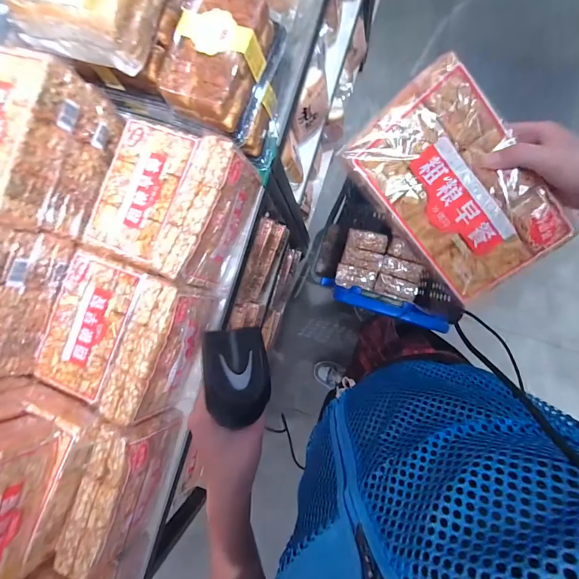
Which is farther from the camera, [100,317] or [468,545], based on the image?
[100,317]

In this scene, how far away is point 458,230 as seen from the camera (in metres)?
0.344

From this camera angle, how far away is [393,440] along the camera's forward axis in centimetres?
30.5

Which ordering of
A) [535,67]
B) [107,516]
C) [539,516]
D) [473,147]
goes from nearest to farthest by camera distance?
[539,516], [473,147], [107,516], [535,67]

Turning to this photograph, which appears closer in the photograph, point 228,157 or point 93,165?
point 228,157

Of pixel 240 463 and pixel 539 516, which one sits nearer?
pixel 539 516

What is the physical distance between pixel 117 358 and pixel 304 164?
0.735 metres

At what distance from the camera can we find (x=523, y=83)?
1497 millimetres

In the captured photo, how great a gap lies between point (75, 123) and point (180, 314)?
13.10 inches

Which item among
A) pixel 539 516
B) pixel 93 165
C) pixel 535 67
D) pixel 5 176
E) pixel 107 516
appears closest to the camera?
pixel 539 516

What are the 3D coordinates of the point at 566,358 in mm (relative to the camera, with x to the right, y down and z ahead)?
(1034, 255, 1191)

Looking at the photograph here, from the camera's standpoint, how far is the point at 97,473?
488mm

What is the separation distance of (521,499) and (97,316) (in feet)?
1.862

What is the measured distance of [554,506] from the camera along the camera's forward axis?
17.6 centimetres

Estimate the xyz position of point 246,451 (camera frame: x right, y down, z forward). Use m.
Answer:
(-0.046, 0.171, 0.339)

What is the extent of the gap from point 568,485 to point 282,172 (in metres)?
0.681

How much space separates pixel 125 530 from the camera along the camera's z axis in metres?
0.521

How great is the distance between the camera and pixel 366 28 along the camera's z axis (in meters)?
1.230

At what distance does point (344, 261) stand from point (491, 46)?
51.28 inches

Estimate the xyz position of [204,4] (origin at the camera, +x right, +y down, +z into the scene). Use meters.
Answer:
(-0.134, -0.449, 0.503)

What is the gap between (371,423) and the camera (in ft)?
1.137

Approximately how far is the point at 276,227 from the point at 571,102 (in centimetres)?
156.2

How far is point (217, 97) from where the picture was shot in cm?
49.3
